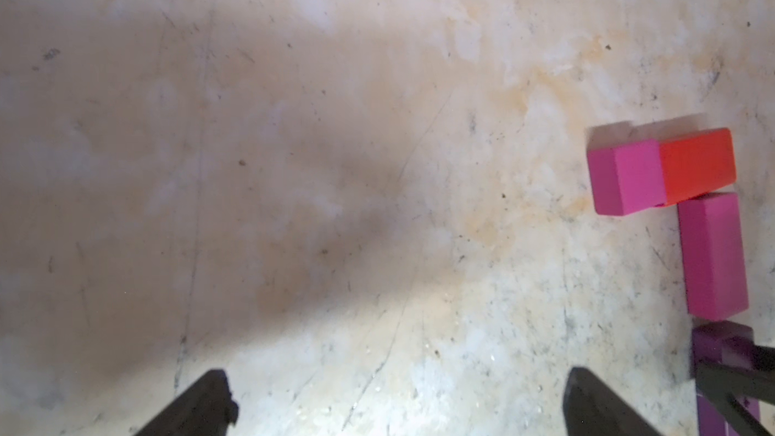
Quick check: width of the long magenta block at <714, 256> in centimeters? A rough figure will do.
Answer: 3
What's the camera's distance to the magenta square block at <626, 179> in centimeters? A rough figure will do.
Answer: 17
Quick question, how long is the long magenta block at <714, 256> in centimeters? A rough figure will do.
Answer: 6
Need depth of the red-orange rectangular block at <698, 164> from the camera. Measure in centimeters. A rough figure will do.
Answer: 19
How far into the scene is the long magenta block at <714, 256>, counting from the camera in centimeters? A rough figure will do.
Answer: 19
